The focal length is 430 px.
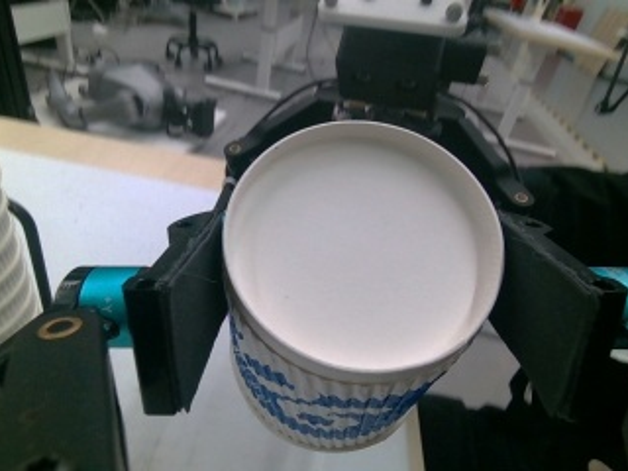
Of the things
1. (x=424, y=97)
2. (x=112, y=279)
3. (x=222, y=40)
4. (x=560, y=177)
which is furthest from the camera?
(x=222, y=40)

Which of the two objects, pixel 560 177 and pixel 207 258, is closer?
pixel 207 258

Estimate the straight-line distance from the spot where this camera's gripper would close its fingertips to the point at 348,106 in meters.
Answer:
0.101

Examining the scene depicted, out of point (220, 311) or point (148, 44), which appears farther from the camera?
point (148, 44)

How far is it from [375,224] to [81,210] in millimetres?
433

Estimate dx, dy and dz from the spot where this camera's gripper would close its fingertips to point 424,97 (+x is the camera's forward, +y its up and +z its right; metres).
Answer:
(0.060, 0.063, 0.034)

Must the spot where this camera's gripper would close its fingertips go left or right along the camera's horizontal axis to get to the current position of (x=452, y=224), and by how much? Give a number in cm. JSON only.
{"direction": "right", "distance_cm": 2.0}

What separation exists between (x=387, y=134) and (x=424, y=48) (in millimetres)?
76

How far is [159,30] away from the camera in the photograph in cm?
349.4

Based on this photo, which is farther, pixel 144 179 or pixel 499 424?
pixel 144 179

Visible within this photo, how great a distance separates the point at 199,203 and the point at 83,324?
17.46 inches

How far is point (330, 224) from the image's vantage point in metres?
0.095

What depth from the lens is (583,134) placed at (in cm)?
273.8

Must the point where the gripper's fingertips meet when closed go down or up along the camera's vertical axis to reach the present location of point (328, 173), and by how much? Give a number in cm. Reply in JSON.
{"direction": "up", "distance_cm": 2.1}

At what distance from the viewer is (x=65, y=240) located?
40.4cm

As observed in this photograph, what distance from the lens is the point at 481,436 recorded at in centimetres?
39.9

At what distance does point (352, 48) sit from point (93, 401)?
0.153m

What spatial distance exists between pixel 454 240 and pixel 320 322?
1.39 inches

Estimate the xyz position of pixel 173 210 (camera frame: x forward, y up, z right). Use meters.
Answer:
(0.472, 0.027, -0.156)

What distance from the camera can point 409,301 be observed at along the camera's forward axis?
3.49 inches

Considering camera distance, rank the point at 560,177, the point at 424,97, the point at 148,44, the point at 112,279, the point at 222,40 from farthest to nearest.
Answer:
the point at 222,40 > the point at 148,44 > the point at 560,177 > the point at 424,97 > the point at 112,279

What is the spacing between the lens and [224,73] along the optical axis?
114.48 inches

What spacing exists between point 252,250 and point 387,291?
3.0 cm

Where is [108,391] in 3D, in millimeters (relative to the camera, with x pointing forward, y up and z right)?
(54, -20, -26)

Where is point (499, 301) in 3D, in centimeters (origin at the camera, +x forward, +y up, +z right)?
(9.7, -1.5, 4.2)

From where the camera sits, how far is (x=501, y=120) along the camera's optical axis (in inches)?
109.41

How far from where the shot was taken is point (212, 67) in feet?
9.760
